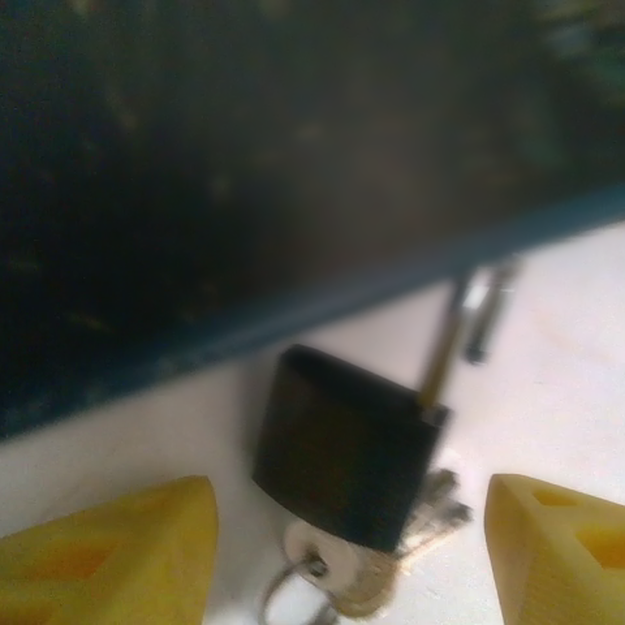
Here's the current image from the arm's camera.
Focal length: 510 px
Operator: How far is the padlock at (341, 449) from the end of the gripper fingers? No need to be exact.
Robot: 14mm
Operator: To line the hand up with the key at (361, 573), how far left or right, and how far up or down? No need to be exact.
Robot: 2mm to the right, 24mm down
